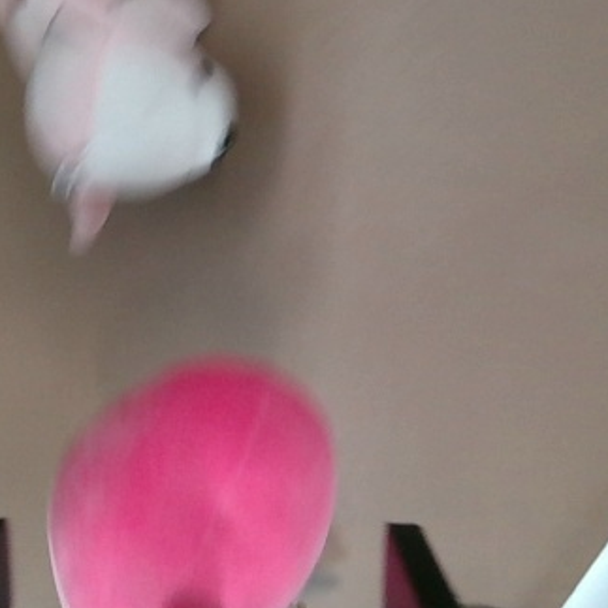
Input: On which side, left or right, of the fingers is the pink toy at (130, 110)?
A. right
B. left
Output: B
Input: Tell me how much farther the gripper must advance to line up with the pink toy at (130, 110).
A. 27.5 centimetres
B. 41.7 centimetres
Output: A
Input: in gripper-cam coordinates, is the pink toy at (130, 110) an up move or a down move?
A. down
B. up
Output: B
